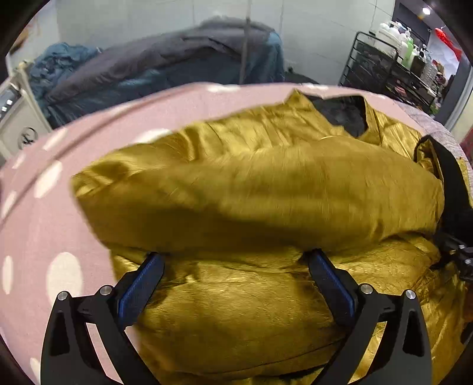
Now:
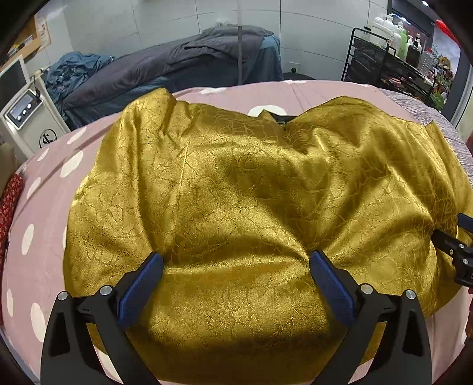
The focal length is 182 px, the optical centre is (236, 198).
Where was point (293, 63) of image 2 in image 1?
[290, 62]
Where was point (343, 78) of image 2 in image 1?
[342, 81]
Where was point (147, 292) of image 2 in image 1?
on the gripper
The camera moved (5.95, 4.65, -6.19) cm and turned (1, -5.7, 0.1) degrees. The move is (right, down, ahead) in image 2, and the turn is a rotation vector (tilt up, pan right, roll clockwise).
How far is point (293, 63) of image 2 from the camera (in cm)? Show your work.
Same point in image 1: (290, 62)
Lens distortion: too large to triangulate
Depth ≈ 102.0 cm
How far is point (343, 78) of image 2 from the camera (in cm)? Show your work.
Same point in image 1: (342, 81)
Lens distortion: too large to triangulate
Depth ≈ 87.7 cm
